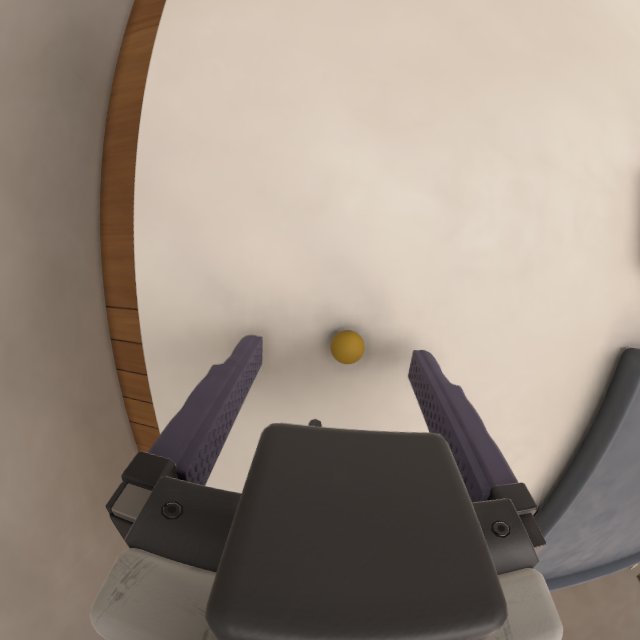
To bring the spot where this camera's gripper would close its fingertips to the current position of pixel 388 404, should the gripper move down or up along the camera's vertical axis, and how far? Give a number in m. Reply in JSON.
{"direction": "down", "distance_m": 0.037}

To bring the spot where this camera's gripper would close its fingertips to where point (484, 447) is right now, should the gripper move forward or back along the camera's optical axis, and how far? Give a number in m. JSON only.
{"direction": "back", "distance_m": 0.081}

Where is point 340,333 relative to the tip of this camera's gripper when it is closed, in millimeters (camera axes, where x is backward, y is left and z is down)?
(-10, -2, -12)

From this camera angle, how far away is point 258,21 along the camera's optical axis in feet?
0.413

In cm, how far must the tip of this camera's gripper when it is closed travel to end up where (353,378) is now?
3.7

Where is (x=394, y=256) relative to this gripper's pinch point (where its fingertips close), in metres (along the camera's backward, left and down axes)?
(-0.004, -0.033, -0.056)

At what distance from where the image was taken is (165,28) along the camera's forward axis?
0.125 m

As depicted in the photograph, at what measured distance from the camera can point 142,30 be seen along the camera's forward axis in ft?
2.212

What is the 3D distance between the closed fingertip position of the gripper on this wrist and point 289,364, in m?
0.042

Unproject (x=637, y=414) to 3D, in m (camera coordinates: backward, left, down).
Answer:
(-0.184, -0.315, 0.094)

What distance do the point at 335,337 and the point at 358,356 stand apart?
1.7 centimetres

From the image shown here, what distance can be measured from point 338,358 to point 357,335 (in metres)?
0.017

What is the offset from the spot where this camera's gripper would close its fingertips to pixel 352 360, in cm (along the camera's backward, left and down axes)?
(-0.7, -0.9, 0.3)

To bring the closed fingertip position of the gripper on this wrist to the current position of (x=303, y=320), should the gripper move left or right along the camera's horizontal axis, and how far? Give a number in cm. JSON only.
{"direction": "left", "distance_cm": 1.9}

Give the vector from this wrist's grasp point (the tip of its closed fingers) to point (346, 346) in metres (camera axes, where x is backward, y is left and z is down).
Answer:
(-0.004, -0.005, -0.006)

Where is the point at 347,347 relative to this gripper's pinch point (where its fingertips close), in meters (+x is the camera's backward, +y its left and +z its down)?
(-0.004, -0.006, -0.005)

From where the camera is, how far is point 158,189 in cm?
16.4

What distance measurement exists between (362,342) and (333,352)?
0.69 inches

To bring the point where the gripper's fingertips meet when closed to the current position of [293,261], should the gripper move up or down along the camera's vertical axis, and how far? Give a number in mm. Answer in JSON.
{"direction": "up", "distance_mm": 54}

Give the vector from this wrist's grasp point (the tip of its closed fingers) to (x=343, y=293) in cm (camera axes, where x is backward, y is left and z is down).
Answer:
(-1.3, -0.4, -3.5)
